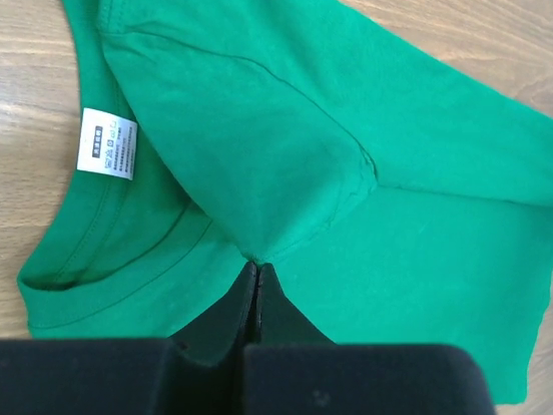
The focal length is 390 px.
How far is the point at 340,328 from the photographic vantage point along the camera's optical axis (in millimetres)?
322

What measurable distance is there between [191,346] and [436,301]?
0.37 m

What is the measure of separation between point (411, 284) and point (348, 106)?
0.594 ft

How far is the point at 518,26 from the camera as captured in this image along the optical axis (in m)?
0.41

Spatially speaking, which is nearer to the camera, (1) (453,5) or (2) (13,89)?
(2) (13,89)

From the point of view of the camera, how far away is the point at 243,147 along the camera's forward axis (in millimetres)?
223

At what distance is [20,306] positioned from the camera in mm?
196

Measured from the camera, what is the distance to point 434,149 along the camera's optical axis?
34.3 cm

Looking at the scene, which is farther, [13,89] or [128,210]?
[128,210]

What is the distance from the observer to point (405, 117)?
324mm

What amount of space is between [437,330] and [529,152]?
224 mm

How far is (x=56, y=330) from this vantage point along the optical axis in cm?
20.1

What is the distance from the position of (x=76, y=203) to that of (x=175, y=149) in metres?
0.06

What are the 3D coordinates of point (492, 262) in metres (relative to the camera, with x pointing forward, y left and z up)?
(0.444, -0.247, -0.062)

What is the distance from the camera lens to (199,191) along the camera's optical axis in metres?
0.20

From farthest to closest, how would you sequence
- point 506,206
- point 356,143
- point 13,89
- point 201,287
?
point 506,206 > point 356,143 > point 201,287 > point 13,89

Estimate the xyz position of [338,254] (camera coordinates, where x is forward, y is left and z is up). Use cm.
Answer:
(30.9, -4.9, -3.7)

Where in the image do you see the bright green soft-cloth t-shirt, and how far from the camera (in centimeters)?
(373, 128), 30.3 centimeters
